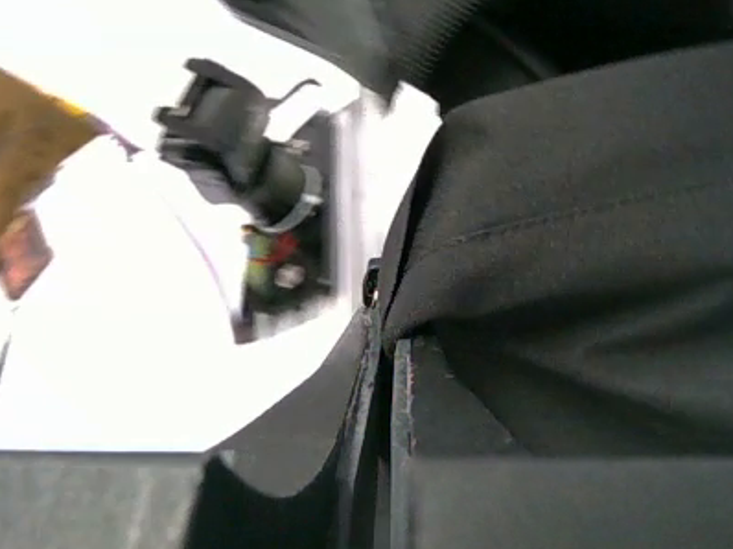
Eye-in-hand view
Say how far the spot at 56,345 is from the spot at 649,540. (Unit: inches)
33.2 in
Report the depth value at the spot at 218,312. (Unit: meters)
0.636 m
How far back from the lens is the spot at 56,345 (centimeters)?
79.8 cm
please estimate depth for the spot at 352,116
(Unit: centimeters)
66.5 cm
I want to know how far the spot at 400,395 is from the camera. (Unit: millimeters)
98 mm
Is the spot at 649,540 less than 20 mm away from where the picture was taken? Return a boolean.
False
